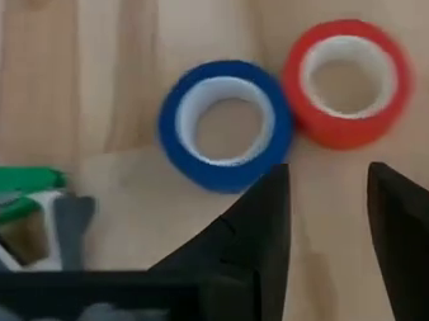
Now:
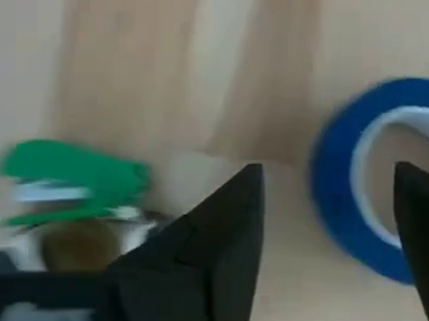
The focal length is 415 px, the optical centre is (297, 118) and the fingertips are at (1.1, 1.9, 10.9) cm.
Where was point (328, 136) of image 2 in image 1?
[161, 115]
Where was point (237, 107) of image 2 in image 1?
[118, 119]
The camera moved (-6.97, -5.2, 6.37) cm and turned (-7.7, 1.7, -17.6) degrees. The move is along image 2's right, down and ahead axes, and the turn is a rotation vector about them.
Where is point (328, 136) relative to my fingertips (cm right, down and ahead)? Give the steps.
Same point in image 1: (161, 115)
Lens distortion: small
With the camera's turn undone = (161, 115) rotated by (7.7, -1.7, 17.6) degrees = (161, 15)
Parallax in x = 161 - 328 = -167 px
Pixels from centre = 161 - 297 = -136 px
Depth = (focal length * move right - pixels from centre * move ahead) / parallax = (415 * (-6.97) - (-136) * 6.37) / (-167) = (-2892.55 - (-866.32)) / (-167) = -2026.23 / (-167) = 12.1 cm
Right of the camera = (x - centre x) * depth / focal length = (328 - 297) * 12.1 / 415 = 0.9 cm
Down from the camera = (y - centre y) * depth / focal length = (136 - 118) * 12.1 / 415 = 0.5 cm
Offset = (right, down, depth) - fingertips = (0.9, 0.5, 12.1) - (1.1, 1.9, 10.9) = (-0.2, -1.4, 1.2) cm
Would the fingertips close on that exact spot? no
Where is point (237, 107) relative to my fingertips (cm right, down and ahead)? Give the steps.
Same point in image 1: (118, 119)
Lens distortion: small
With the camera's turn undone = (118, 119) rotated by (7.7, -1.7, 17.6) degrees = (117, 5)
Parallax in x = 117 - 237 = -120 px
Pixels from centre = 117 - 297 = -180 px
Depth = (focal length * move right - pixels from centre * move ahead) / parallax = (415 * (-6.97) - (-180) * 6.37) / (-120) = (-2892.55 - (-1146.6)) / (-120) = -1745.95 / (-120) = 14.5 cm
Right of the camera = (x - centre x) * depth / focal length = (237 - 297) * 14.5 / 415 = -2.1 cm
Down from the camera = (y - centre y) * depth / focal length = (107 - 118) * 14.5 / 415 = -0.4 cm
Offset = (right, down, depth) - fingertips = (-2.1, -0.4, 14.5) - (1.1, 1.9, 10.9) = (-3.2, -2.3, 3.6) cm
Would the fingertips close on that exact spot? no
